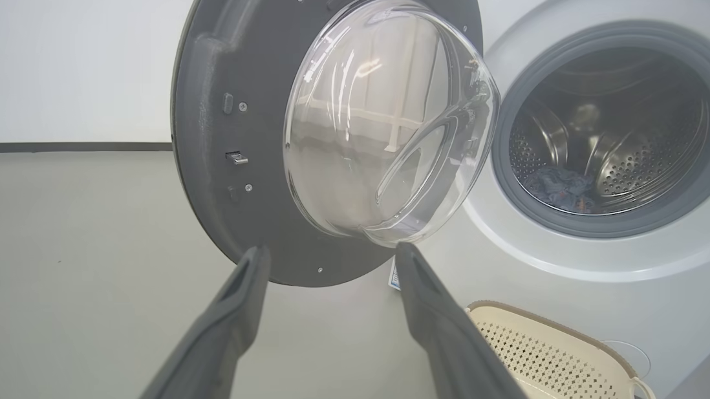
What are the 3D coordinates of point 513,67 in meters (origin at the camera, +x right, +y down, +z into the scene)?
(0.250, -0.208, 0.501)

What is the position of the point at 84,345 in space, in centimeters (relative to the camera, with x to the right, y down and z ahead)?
(-51.6, 27.9, 56.3)

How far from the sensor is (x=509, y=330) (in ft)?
2.001

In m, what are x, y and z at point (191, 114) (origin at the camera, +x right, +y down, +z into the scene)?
(-0.130, -0.067, 0.244)

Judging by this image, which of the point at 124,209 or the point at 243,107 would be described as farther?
the point at 124,209

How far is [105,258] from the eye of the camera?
2.559 feet

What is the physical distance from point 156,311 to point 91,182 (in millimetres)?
783

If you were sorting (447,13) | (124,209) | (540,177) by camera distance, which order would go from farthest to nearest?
(124,209) → (540,177) → (447,13)

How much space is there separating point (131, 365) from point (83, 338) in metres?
0.130

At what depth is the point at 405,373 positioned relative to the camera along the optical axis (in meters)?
0.603

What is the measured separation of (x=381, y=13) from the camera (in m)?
0.298

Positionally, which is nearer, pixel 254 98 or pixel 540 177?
pixel 254 98

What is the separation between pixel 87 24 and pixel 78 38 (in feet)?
0.199

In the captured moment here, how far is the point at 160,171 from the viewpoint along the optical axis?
4.097ft

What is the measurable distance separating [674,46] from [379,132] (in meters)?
0.416

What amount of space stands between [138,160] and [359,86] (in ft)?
4.593

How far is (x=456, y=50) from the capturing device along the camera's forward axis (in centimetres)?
34.1

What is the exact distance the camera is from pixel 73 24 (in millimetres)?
1012

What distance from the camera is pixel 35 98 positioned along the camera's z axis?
1078 mm

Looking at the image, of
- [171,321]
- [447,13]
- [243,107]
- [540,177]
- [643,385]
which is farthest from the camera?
[540,177]

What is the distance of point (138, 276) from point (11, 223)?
521 mm

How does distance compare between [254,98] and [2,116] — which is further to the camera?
[2,116]

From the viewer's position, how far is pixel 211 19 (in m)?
0.232
